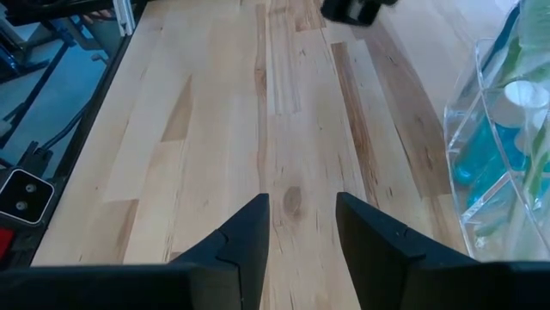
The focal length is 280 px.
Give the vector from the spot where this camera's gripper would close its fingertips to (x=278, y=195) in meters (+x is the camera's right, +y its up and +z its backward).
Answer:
(-0.012, -0.018, -0.145)

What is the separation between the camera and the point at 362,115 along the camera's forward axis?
0.291 m

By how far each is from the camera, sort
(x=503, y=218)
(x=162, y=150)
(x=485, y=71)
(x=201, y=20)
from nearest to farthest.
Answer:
(x=503, y=218) → (x=485, y=71) → (x=162, y=150) → (x=201, y=20)

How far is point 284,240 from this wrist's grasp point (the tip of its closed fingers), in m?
0.131

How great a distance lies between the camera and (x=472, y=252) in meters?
0.203

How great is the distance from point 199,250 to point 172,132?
0.917 feet

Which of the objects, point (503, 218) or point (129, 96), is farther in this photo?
point (129, 96)

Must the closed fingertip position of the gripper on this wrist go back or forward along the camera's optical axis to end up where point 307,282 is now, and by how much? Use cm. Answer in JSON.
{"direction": "forward", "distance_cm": 10.0}

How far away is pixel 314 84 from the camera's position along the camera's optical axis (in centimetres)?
32.7

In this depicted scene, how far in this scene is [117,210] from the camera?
26.9 centimetres

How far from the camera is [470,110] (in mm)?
207

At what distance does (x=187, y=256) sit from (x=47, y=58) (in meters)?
2.737

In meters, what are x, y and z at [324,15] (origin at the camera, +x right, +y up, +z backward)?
(0.036, 0.114, -0.226)

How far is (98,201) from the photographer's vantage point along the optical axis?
27.8cm

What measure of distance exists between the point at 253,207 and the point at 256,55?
322mm

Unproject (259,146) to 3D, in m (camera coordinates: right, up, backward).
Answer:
(-0.021, 0.008, -0.288)

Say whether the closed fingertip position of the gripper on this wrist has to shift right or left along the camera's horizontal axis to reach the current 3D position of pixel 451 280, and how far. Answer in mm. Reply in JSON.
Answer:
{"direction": "right", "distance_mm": 18}

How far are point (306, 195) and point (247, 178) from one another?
0.194 feet

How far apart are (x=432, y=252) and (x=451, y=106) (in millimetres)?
266

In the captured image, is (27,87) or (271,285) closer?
(271,285)

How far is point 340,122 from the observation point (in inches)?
11.42

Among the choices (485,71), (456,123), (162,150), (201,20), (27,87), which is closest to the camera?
(485,71)

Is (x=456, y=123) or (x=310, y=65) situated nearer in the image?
(x=456, y=123)

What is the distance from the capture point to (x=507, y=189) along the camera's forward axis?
0.162 meters

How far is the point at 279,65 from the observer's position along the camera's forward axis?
35.6 centimetres

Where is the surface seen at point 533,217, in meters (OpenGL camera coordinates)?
(0.130, -0.032, -0.142)

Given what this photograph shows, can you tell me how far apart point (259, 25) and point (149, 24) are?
0.199 m
